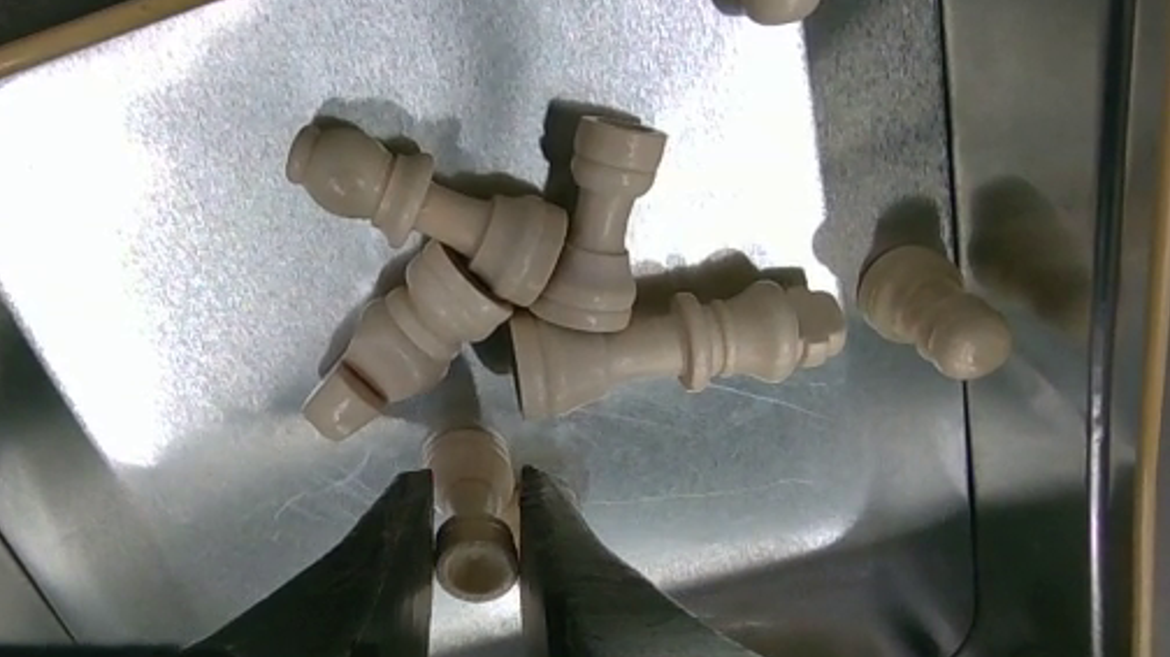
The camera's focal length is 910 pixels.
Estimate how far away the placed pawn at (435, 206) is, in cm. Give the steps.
Real size ≈ 4.3 cm
Edge pixels: (295, 139), (554, 264)
Size in the image = √((554 - 295)² + (264 - 139)²) = 288 px
Depth = focal length · real size / size in the image = 910 · 4.3 / 288 = 13.6 cm
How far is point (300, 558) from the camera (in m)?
0.180
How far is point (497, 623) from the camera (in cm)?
19.0
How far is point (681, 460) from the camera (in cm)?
17.4
